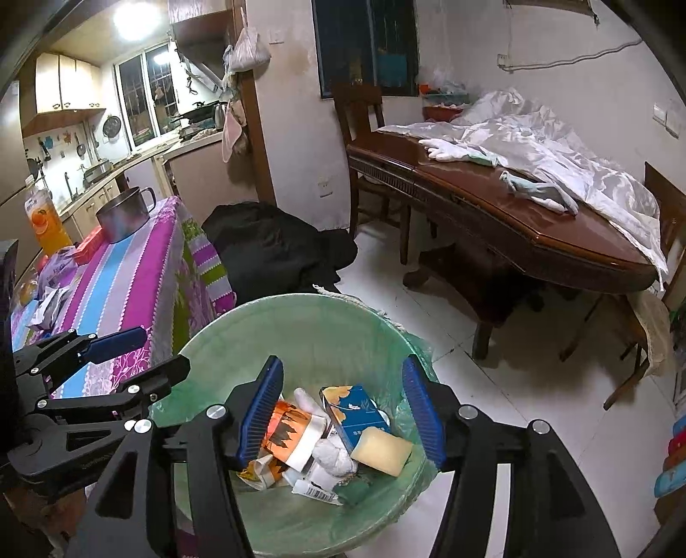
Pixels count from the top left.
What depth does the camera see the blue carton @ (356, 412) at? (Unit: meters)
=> It's about 0.263 meters away.
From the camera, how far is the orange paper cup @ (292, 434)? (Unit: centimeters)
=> Somewhere near 25.4 centimeters.
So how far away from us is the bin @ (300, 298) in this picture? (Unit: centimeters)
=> That's 26.9 centimeters.
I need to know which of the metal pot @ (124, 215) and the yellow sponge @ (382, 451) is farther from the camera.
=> The more distant is the metal pot.
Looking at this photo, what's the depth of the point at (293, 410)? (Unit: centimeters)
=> Estimated at 29.0 centimeters.
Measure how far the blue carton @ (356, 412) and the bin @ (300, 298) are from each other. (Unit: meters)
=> Straight line: 0.136 meters.
